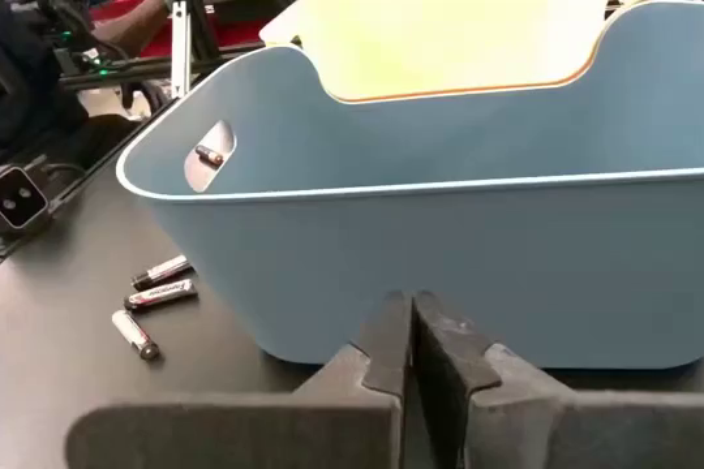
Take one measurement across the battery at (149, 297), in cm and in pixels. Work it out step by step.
Real size ≈ 4.4 cm
Edge pixels: (124, 304), (193, 286)
Size in pixels = √((193 - 124)² + (304 - 286)²) = 71 px
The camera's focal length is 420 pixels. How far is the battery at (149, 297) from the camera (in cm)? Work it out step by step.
Distance from the camera = focal length × real size / size in pixels = 420 × 4.4 / 71 = 26.0 cm
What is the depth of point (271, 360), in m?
0.225
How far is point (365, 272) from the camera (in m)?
0.163
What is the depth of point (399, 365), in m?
0.066
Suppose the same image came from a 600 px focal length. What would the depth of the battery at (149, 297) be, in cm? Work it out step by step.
Distance from the camera = focal length × real size / size in pixels = 600 × 4.4 / 71 = 37.2 cm
